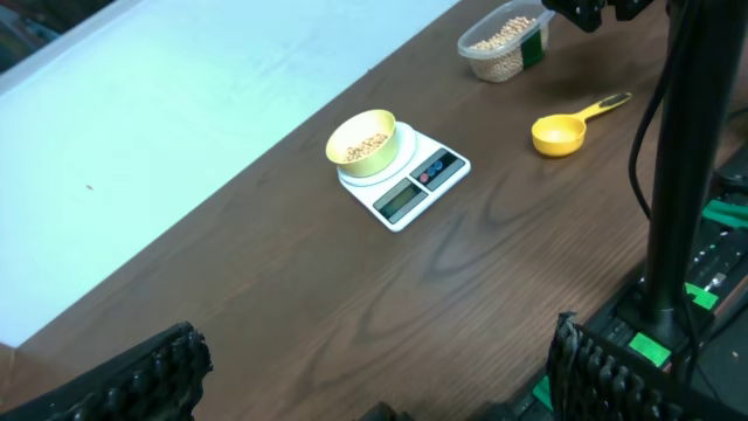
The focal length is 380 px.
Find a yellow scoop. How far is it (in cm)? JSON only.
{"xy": [559, 129], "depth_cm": 50.6}
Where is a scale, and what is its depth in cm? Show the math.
Position in the image: (427, 168)
Edges: (364, 204), (437, 141)
Span in the image = sqrt((437 - 364)^2 + (204 - 141)^2) = 96 px
Actual span: about 15.3 cm
Distance from the camera = focal length * actual span / span in the image = 380 * 15.3 / 96 = 60.6 cm
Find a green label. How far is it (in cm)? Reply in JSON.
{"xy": [643, 344], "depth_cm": 31.1}
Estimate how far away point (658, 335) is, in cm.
30.7
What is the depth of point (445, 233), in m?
0.501
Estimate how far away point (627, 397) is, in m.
0.067
